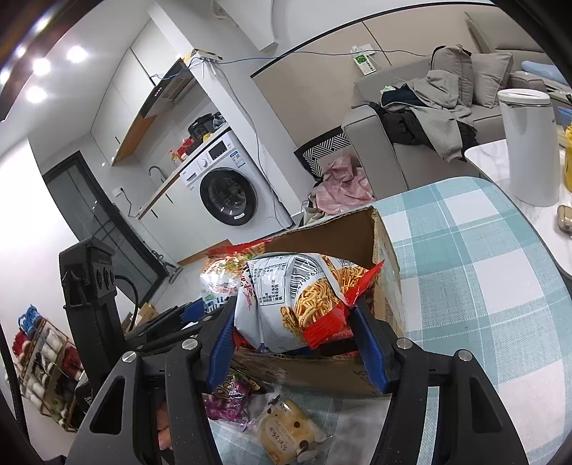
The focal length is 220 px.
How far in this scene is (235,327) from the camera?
3.84 inches

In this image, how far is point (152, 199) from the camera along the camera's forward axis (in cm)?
217.2

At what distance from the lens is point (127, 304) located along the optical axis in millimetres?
1547

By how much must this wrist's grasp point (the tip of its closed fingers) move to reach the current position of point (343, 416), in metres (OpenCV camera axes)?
(0.049, 0.144, 0.049)

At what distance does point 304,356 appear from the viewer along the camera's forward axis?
14.2cm

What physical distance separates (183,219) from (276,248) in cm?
229.3

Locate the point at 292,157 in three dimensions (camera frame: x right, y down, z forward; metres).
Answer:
(-0.037, -0.834, 1.920)

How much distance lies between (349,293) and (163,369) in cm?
9.2

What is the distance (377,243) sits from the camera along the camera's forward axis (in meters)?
0.185

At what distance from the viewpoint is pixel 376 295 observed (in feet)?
0.472

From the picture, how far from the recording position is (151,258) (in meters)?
2.615

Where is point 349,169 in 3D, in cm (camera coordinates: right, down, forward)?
(47.8, -70.4, 185.6)

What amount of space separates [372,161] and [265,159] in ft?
2.601

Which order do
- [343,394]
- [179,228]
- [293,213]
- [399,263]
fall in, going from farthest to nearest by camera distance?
[179,228]
[293,213]
[399,263]
[343,394]

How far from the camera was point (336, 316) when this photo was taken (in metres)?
0.096

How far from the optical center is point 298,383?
20.3 cm

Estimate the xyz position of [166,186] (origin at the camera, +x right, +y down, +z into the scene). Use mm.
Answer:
(-1397, -648, 1989)

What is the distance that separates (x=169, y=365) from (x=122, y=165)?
11.508 ft

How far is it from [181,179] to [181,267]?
151.7 cm

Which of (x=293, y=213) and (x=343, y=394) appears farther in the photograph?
(x=293, y=213)

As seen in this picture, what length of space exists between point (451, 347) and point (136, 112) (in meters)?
2.787

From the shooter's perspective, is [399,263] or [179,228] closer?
[399,263]

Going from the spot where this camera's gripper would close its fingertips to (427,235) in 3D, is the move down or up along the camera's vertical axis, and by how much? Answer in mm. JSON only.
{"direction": "up", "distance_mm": 56}

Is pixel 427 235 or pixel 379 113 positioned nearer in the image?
pixel 427 235

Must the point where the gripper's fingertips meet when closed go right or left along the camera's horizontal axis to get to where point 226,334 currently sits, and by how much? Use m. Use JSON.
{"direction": "left", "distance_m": 0.031}

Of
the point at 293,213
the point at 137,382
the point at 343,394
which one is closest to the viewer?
the point at 137,382

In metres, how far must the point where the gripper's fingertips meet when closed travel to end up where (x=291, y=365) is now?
0.061
